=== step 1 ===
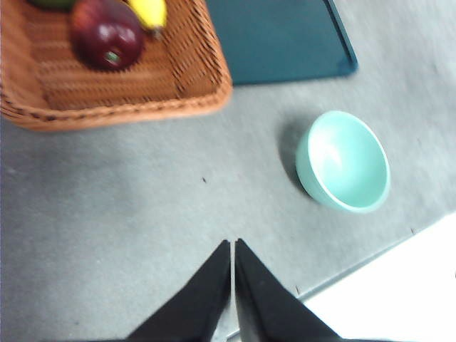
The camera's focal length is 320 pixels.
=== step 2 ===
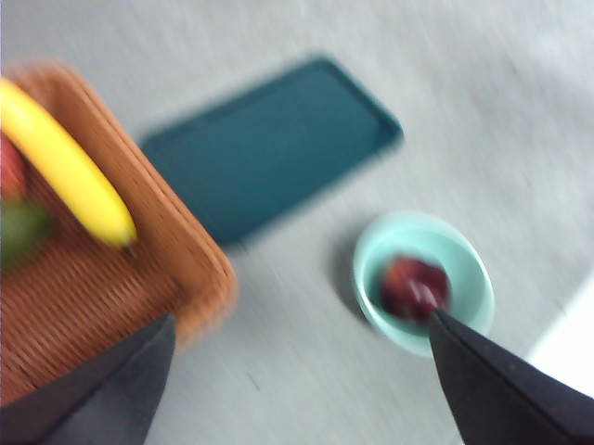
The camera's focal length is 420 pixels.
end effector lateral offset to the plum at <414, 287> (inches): right by 3.7
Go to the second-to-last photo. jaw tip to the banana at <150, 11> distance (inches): 11.2
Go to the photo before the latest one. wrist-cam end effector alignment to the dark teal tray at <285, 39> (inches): right by 2.9, up by 3.4
